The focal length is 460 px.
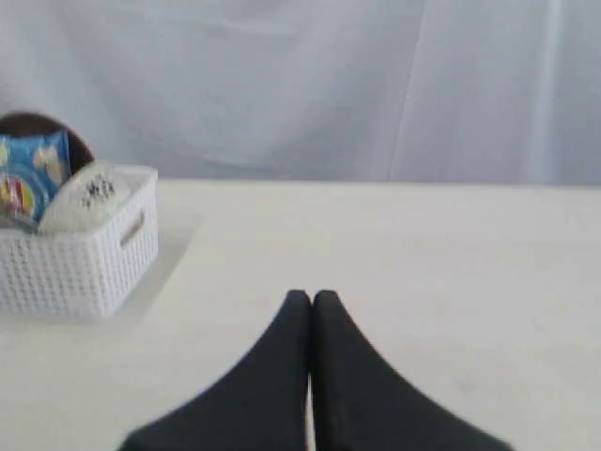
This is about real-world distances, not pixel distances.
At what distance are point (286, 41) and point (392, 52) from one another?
0.582 feet

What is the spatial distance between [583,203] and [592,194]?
0.035 m

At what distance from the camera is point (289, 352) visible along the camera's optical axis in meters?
0.083

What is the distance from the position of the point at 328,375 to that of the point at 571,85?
2.774ft

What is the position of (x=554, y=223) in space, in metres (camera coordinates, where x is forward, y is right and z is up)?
(0.582, 0.317, -0.020)

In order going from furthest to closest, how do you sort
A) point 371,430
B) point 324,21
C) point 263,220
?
point 324,21 > point 263,220 > point 371,430

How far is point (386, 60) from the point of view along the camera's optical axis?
783 mm

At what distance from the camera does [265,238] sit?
21.92 inches

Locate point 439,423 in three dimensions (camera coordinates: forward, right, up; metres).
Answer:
(0.062, 0.018, -0.029)

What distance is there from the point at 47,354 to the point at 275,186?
0.377 m

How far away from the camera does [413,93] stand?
0.803 metres

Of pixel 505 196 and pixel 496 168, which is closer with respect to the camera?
pixel 505 196

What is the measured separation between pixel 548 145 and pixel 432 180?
0.202 metres

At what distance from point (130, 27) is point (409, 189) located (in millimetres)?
550

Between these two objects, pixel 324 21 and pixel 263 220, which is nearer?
pixel 263 220

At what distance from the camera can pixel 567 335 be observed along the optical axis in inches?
15.95

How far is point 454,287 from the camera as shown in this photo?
467 millimetres

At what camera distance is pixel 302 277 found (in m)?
0.482

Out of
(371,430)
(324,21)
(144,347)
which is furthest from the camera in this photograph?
(324,21)

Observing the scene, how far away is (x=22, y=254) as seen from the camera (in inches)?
15.70

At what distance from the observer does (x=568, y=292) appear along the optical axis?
45.8 cm

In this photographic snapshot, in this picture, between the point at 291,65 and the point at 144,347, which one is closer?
the point at 144,347

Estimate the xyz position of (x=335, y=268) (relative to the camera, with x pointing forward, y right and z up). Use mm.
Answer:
(497, 39, -65)
